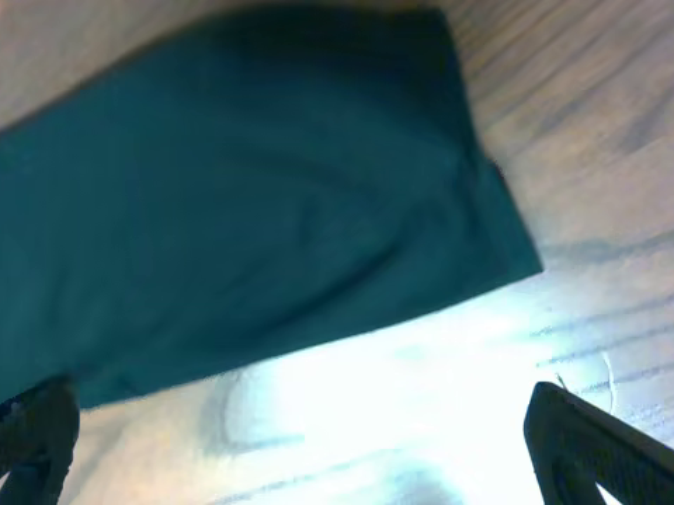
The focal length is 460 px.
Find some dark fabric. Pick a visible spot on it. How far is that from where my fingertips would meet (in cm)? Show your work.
Where the fingertips would meet: pixel (299, 417), depth ≈ 9.5 cm
Dark fabric: pixel (246, 205), depth ≈ 19.2 cm
Ahead = object depth - fingertip depth = 19.2 - 9.5 = 9.7 cm
Right of the fingertips ≈ -2.3 cm
Down from the fingertips ≈ -5.4 cm
Straight-line distance = √(ahead² + right² + down²) = √(9.7² + (-2.3)² + (-5.4)²) = 11.3 cm
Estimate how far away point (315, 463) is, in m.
0.223
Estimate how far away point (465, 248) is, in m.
0.181
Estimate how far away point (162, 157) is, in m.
0.194
